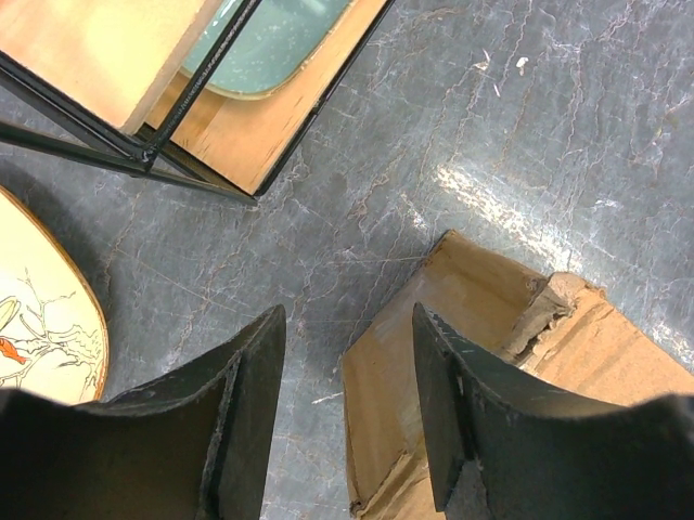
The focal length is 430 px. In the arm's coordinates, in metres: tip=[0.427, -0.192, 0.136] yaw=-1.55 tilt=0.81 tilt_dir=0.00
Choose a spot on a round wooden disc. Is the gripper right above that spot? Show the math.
Round wooden disc: pixel (43, 314)
Where the gripper would land: (348, 278)
Gap right in the image ≈ -0.183 m
Gap up in the image ≈ -0.018 m
Image right, in the arm's axes = (cos(yaw), sin(yaw)) = (cos(-1.55), sin(-1.55)) = (0.021, -1.000)
Image up, in the arm's axes = (-sin(yaw), cos(yaw)) = (1.000, 0.021)
Move = gap right × image right + gap up × image up = -0.183 × (0.021, -1.000) + (-0.018) × (1.000, 0.021) = (-0.022, 0.183) m
Goal = tip + move = (0.427, -0.192) + (-0.022, 0.183) = (0.405, -0.009) m
Distance to move = √((-0.022)² + 0.183²) = 0.184 m
Lined up (within 0.02 m)? 0.184 ≥ 0.02, so no
